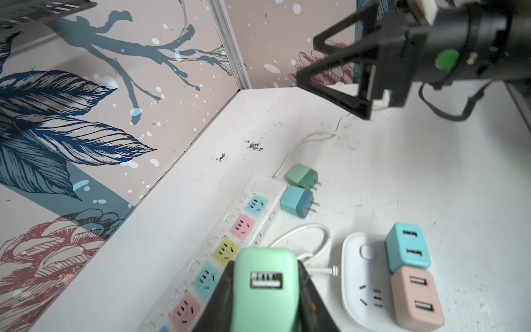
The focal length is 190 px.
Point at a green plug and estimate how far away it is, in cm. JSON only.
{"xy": [303, 178], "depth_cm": 34.2}
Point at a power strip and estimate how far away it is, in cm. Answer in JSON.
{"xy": [240, 228], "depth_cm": 30.8}
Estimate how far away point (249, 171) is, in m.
0.431
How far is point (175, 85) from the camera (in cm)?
56.0
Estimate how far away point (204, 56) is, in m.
0.629
